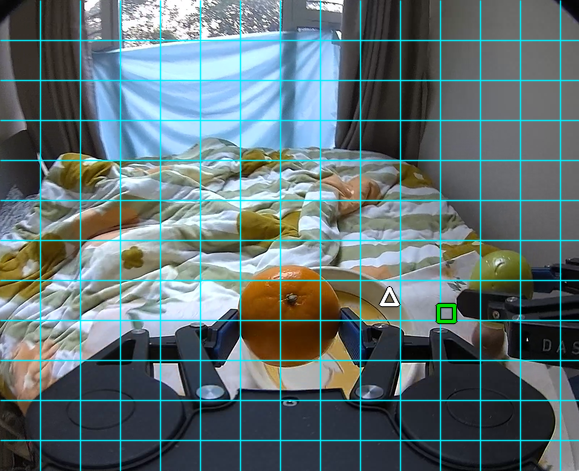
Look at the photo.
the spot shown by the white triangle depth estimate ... 31.9 cm
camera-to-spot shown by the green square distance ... 33.3 cm
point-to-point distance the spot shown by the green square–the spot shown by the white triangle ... 10.5 cm
